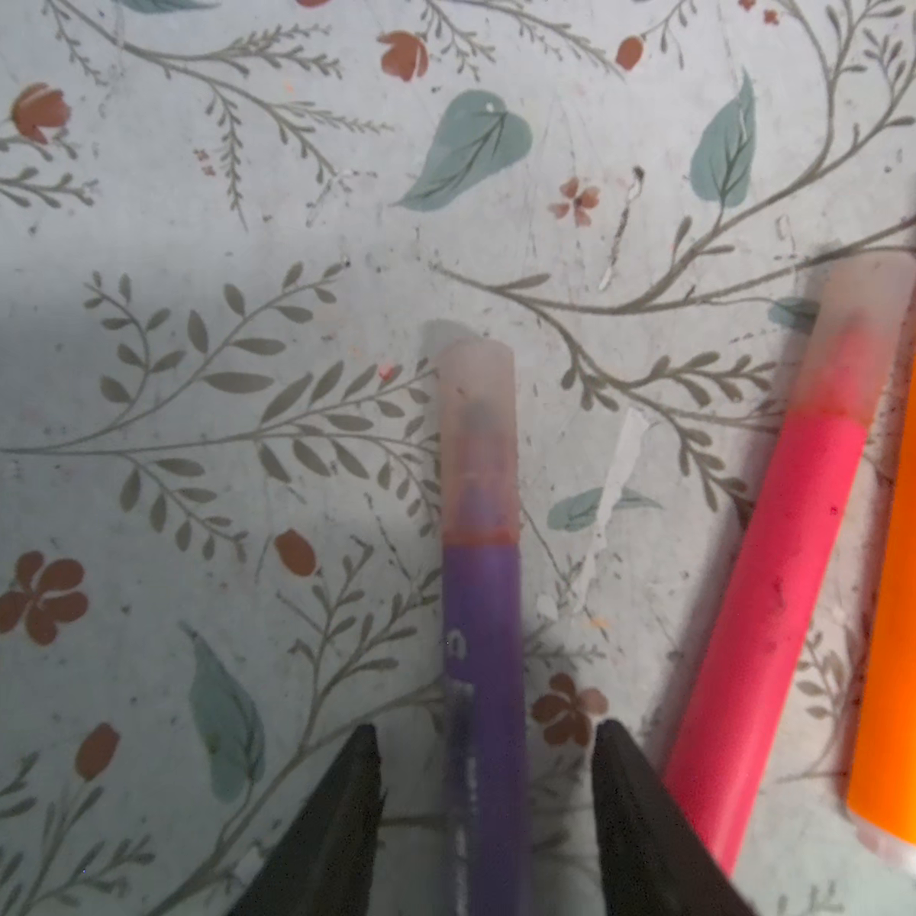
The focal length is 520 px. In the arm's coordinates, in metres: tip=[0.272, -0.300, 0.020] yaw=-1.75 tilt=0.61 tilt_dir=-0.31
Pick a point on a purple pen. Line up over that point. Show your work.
Purple pen: pixel (481, 634)
Going straight down, the gripper lands at: (481, 755)
Offset right in the picture ≈ 0.000 m
Offset up in the picture ≈ 0.020 m
Picture right, in the arm's axes = (cos(yaw), sin(yaw)) = (cos(-1.75), sin(-1.75)) = (-0.178, -0.984)
Picture up, in the arm's axes = (-sin(yaw), cos(yaw)) = (0.984, -0.178)
Move = offset right × picture right + offset up × picture up = 0.000 × (-0.178, -0.984) + 0.020 × (0.984, -0.178) = (0.020, -0.004) m
New position = tip + move = (0.272, -0.300) + (0.020, -0.004) = (0.292, -0.304) m
Distance to move = √(0.020² + (-0.004)²) = 0.02040 m
Lined up to begin with (within 0.02 m)? 0.02040 ≥ 0.02, so no
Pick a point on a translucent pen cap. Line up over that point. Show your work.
Translucent pen cap: pixel (477, 436)
Going straight down, the gripper lands at: (481, 755)
Offset right in the picture ≈ 0.000 m
Offset up in the picture ≈ 0.057 m
Picture right, in the arm's axes = (cos(yaw), sin(yaw)) = (cos(-1.75), sin(-1.75)) = (-0.178, -0.984)
Picture up, in the arm's axes = (-sin(yaw), cos(yaw)) = (0.984, -0.178)
Move = offset right × picture right + offset up × picture up = 0.000 × (-0.178, -0.984) + 0.057 × (0.984, -0.178) = (0.056, -0.010) m
New position = tip + move = (0.272, -0.300) + (0.056, -0.010) = (0.328, -0.310) m
Distance to move = √(0.056² + (-0.010)²) = 0.057 m
Lined up to begin with (within 0.02 m)? 0.057 ≥ 0.02, so no
